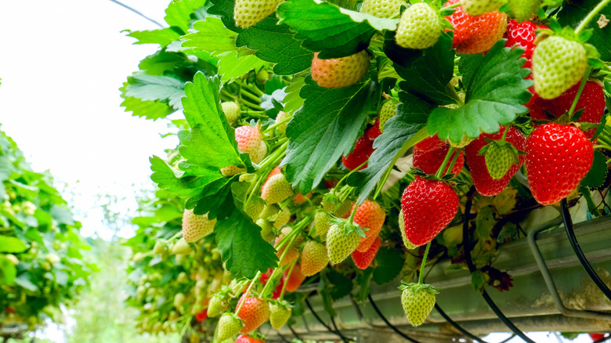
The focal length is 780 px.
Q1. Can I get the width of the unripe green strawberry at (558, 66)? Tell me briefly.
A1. About 1.2 inches across.

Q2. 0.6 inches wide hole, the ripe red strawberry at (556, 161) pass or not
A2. no

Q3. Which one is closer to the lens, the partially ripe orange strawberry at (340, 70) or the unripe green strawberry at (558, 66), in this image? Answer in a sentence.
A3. The nearer one is the unripe green strawberry.

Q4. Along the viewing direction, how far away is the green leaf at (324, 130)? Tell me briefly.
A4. Close to 18.6 inches.

